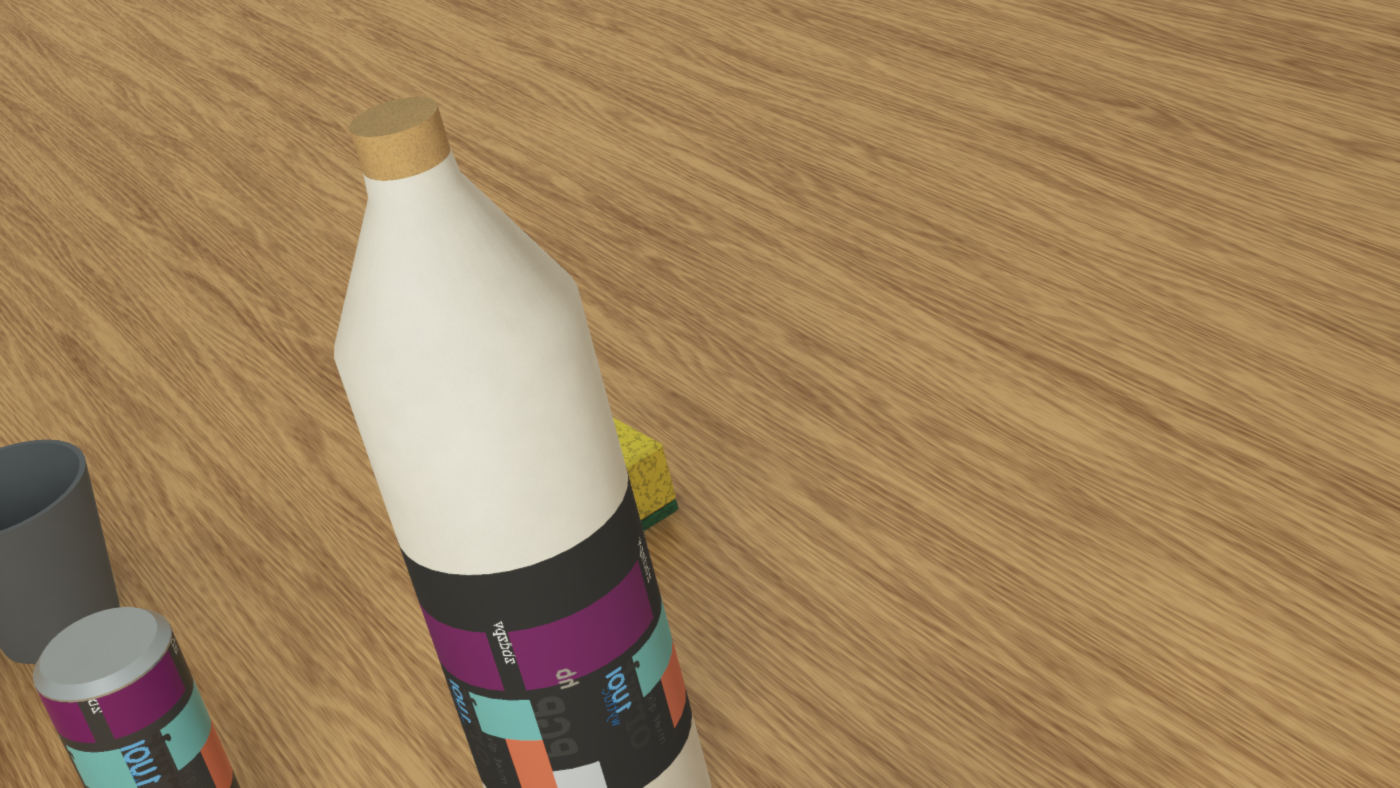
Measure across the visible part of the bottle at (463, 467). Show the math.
Physical size ≈ 8.5 cm
Endpoints: (380, 490), (614, 427)
Size in pixels = √((614 − 380)² + (490 − 427)²) = 242 px
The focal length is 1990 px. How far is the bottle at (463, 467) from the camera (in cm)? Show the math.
Depth = focal length × physical size / size in pixels = 1990 × 8.5 / 242 = 69.9 cm
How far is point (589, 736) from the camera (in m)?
0.737
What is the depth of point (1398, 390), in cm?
94.7
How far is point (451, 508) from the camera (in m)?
0.684
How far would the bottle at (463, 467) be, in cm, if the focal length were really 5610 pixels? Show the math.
Depth = focal length × physical size / size in pixels = 5610 × 8.5 / 242 = 197.0 cm
